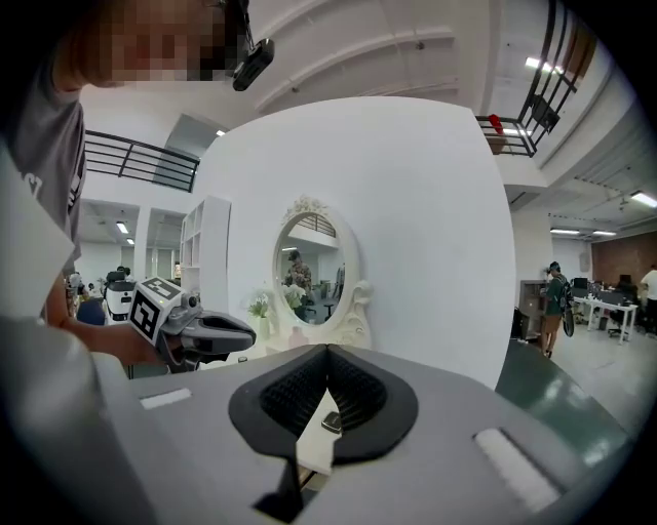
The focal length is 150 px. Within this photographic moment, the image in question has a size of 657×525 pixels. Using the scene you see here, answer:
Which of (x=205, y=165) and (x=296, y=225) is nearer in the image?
(x=296, y=225)

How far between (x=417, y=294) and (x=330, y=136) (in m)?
0.98

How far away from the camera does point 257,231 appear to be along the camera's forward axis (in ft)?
3.51

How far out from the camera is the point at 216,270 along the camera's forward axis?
1247 mm

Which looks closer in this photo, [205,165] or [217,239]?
[217,239]

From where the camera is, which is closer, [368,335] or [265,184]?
[368,335]

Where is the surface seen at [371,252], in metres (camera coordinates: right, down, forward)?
(0.182, -0.056, 0.662)

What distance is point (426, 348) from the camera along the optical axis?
533 mm

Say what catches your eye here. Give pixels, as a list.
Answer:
- compact [331,422]

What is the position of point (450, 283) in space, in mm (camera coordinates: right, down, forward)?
(464, 69, 507)

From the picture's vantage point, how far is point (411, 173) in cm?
57.2

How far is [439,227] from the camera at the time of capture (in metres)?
0.53

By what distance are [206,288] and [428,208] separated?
1.68 meters

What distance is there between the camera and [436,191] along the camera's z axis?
52.6 cm

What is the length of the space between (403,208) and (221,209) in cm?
153.8

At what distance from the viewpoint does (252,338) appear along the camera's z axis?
0.21 metres

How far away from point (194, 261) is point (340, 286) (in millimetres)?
1444

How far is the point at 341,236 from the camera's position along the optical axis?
0.66 m
